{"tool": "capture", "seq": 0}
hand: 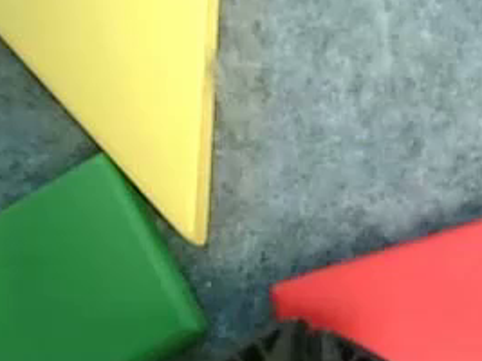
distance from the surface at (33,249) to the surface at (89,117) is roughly one inch
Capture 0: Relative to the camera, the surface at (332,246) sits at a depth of six inches.
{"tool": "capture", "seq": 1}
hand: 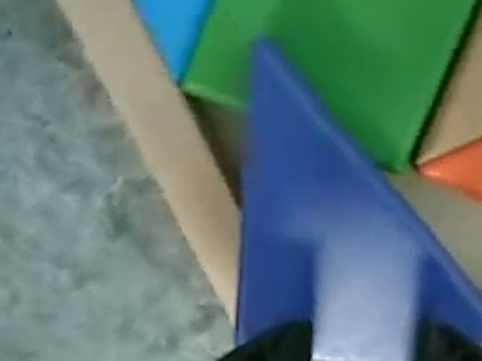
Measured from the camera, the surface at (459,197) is five inches away.
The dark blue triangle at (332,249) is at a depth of five inches.
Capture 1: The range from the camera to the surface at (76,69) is five inches.
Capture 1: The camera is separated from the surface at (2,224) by five inches.
